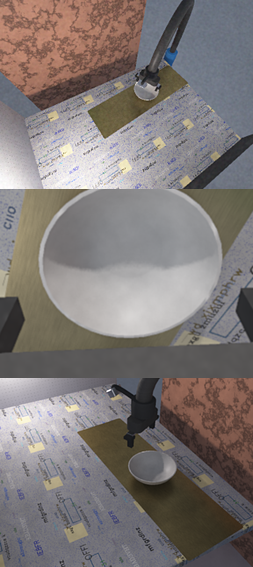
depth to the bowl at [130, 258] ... 28.4 cm
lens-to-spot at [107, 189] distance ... 21.5 cm
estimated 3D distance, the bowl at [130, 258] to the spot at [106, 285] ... 3.9 cm
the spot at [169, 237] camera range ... 27.1 cm
